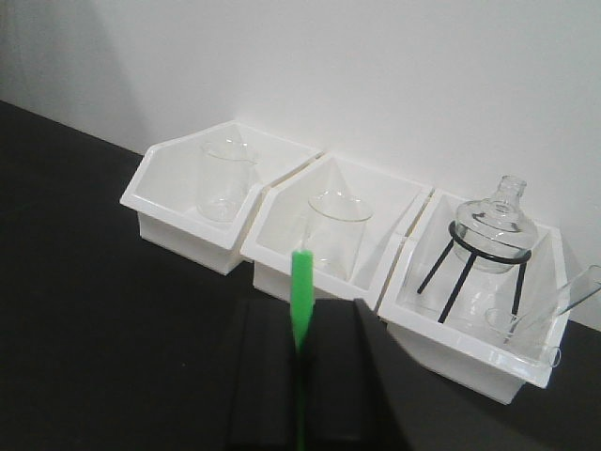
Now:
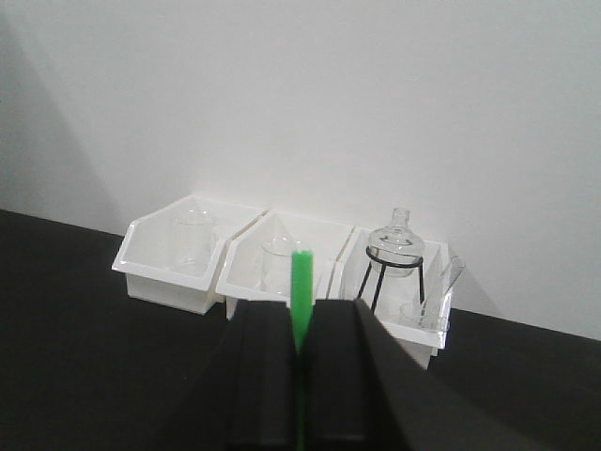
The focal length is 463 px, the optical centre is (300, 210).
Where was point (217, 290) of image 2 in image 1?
[242, 251]
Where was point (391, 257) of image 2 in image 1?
[483, 244]
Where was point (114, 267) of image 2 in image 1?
[122, 201]
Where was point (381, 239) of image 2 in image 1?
[475, 216]
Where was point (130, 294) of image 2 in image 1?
[142, 235]
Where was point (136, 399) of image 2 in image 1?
[111, 388]
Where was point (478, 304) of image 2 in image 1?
[583, 314]
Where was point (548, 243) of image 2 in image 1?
out of view
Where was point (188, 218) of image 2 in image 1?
[225, 149]
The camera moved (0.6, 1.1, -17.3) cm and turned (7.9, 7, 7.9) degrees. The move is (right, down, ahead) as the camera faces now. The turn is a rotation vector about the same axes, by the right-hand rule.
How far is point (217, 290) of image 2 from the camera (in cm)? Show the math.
In image 1: (242, 251)
Lens distortion: small
Without the rotation = (242, 251) rotated by (-7.9, -7, -7.9) degrees = (192, 330)
Disparity in y = 330 - 290 = 40 px
Pixels from centre = 330 - 210 = 120 px
Depth = (focal length × move down - pixels from centre × move ahead) / disparity = (463 × 1.1 - 120 × (-17.3)) / 40 = (509.3 - (-2076)) / 40 = 2585.3 / 40 = 64.6 cm
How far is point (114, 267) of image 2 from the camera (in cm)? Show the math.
In image 1: (122, 201)
Lens distortion: small
Without the rotation = (122, 201) rotated by (-7.9, -7, -7.9) degrees = (56, 297)
Disparity in x = 56 - 114 = -58 px
Pixels from centre = 56 - 300 = -244 px
Depth = (focal length × move right - pixels from centre × move ahead) / disparity = (463 × 0.6 - (-244) × (-17.3)) / (-58) = (277.8 - 4221.2) / (-58) = -3943.4 / (-58) = 68.0 cm
